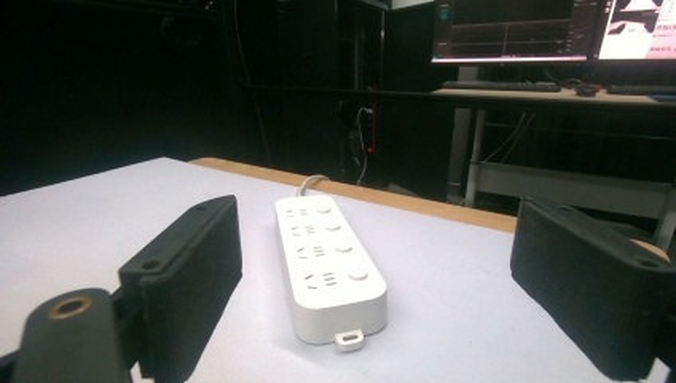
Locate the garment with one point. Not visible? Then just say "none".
none
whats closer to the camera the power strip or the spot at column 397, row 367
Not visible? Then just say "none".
spot at column 397, row 367
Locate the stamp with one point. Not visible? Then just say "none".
none
